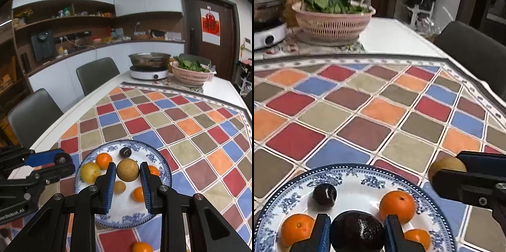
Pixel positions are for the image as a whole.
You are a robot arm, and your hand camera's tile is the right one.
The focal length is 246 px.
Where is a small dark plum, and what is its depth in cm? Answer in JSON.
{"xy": [325, 195], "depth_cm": 26.7}
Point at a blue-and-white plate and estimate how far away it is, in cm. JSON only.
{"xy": [276, 212], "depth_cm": 25.9}
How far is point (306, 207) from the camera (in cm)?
27.4
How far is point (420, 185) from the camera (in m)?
0.323
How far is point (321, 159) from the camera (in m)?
0.338
